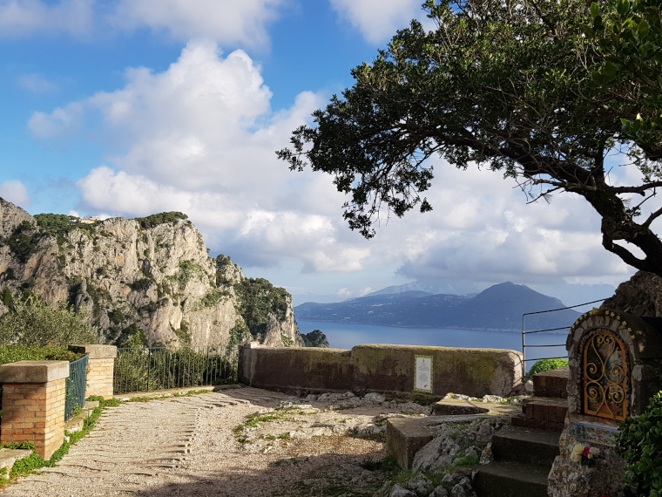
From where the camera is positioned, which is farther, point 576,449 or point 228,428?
point 228,428

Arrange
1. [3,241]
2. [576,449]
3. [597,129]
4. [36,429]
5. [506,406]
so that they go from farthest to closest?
1. [3,241]
2. [506,406]
3. [36,429]
4. [597,129]
5. [576,449]

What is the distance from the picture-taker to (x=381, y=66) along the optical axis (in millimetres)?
7332

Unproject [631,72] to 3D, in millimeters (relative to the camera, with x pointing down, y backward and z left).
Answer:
(-982, -2700, -1679)

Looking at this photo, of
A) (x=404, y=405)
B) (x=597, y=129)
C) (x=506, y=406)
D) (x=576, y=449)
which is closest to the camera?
(x=576, y=449)

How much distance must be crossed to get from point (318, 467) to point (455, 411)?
3317 mm

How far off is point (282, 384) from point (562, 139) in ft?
36.2

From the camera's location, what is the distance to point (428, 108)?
6890mm

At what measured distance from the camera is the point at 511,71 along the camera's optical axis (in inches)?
233

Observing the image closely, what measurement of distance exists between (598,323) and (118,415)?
32.7ft

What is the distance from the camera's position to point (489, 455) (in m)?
6.23

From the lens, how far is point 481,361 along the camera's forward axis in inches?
473

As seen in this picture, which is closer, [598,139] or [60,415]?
[598,139]

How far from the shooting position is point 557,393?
7.25 m

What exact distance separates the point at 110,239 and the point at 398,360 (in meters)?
70.5

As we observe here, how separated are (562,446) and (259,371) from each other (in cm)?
1109

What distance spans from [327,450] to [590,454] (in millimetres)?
4808

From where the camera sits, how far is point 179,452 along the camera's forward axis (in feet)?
28.5

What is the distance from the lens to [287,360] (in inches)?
582

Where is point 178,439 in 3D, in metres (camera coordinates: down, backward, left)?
(3.48, -9.50, 2.77)

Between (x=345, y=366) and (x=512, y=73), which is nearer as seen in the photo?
(x=512, y=73)

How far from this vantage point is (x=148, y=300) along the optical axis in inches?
2913

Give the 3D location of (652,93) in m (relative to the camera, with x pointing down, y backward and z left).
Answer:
(-0.86, -2.66, -1.78)
